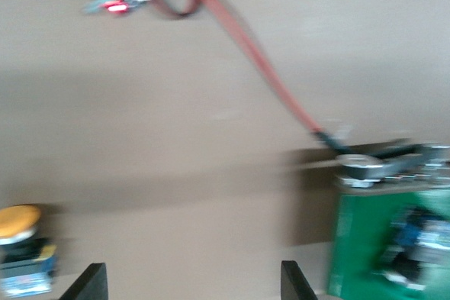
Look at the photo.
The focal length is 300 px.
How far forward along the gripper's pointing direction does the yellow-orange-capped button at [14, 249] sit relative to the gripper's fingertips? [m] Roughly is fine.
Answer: 0.08
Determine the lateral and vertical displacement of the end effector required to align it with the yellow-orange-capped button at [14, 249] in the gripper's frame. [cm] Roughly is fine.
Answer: left: 16, then down: 2
